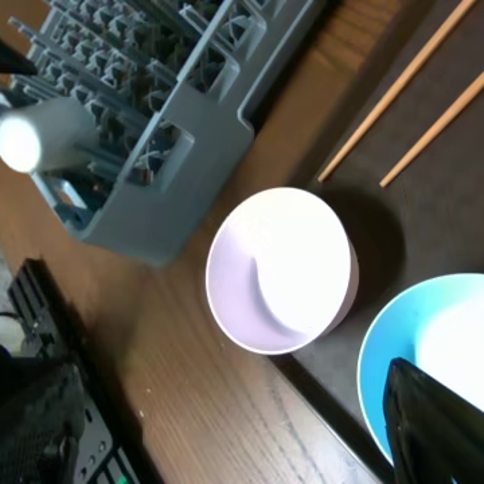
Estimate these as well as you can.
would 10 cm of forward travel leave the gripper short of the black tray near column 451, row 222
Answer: Yes
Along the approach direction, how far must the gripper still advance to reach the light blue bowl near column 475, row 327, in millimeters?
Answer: 147
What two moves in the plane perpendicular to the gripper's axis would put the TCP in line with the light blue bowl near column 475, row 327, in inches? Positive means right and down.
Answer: [6.0, 3.4]
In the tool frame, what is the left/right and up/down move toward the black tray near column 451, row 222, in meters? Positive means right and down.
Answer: [0.149, 0.038]
